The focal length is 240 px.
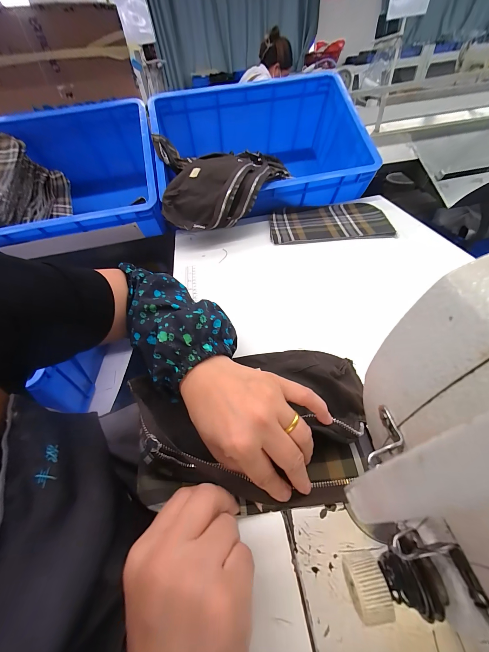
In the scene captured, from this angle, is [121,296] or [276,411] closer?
[276,411]

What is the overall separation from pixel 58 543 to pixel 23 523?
0.045 metres

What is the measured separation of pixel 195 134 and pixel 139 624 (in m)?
0.912

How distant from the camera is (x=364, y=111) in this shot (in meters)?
1.267

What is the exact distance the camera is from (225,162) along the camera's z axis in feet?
1.844

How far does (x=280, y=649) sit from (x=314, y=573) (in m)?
0.047

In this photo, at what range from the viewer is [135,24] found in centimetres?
99.5

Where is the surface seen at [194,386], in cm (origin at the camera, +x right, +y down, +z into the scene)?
(-4.6, 5.6, 21.9)

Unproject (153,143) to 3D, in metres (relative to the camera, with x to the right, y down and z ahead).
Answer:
(-0.208, -0.418, 0.541)

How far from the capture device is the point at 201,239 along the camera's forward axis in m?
0.554

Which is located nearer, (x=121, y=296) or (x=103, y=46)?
(x=121, y=296)

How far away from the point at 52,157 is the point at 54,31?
264mm

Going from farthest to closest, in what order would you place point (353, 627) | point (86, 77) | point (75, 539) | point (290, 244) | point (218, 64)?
point (218, 64) > point (86, 77) > point (290, 244) > point (75, 539) > point (353, 627)

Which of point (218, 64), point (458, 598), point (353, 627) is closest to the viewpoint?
point (458, 598)

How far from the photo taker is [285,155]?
0.818m

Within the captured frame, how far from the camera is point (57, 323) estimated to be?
277 mm

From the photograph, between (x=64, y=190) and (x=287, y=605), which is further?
(x=64, y=190)

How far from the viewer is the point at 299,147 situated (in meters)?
0.791

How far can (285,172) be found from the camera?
0.631 m

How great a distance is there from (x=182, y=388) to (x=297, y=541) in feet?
0.530

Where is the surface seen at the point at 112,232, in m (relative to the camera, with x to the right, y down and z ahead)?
(-0.304, -0.217, 0.545)

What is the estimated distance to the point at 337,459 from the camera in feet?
0.752

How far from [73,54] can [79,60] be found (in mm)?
16
